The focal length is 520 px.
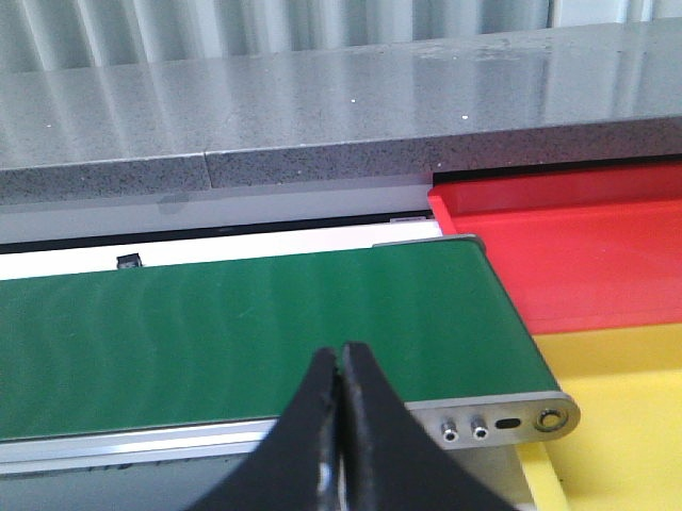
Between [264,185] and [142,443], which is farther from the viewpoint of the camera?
[264,185]

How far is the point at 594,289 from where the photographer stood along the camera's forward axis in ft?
1.40

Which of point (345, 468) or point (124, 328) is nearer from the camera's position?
point (345, 468)

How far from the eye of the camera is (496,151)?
1.668 ft

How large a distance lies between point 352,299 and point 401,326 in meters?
0.04

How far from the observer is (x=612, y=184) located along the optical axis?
53.3cm

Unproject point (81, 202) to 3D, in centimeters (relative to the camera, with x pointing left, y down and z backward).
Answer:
(26.6, -4.2, -54.9)

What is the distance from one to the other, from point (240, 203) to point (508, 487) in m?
0.38

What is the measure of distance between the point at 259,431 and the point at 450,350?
104 mm

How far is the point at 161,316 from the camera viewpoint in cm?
32.1

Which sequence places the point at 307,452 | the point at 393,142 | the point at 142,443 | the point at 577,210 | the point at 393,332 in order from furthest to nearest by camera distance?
1. the point at 577,210
2. the point at 393,142
3. the point at 393,332
4. the point at 142,443
5. the point at 307,452

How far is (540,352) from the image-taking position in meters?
0.27

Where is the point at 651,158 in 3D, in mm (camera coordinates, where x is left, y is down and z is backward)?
(-308, -84, -521)

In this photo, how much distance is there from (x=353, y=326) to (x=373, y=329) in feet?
0.04

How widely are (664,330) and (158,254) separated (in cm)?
44.3

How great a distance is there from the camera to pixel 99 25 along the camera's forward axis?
94.5 centimetres

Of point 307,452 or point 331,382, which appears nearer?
point 307,452

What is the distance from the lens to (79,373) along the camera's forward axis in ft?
0.93

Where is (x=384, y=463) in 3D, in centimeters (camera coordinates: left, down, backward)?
(-0.6, 2.9, -7.0)

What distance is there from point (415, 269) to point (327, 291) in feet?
0.20

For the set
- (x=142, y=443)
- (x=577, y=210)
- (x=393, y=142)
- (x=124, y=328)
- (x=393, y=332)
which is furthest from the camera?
(x=577, y=210)

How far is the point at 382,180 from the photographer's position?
0.54 meters

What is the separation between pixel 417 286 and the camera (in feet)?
1.07
